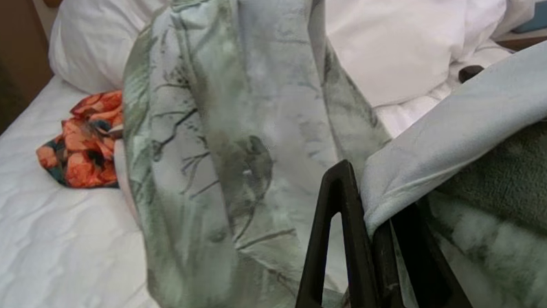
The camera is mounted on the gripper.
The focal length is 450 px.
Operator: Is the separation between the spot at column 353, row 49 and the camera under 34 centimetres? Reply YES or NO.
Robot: NO.
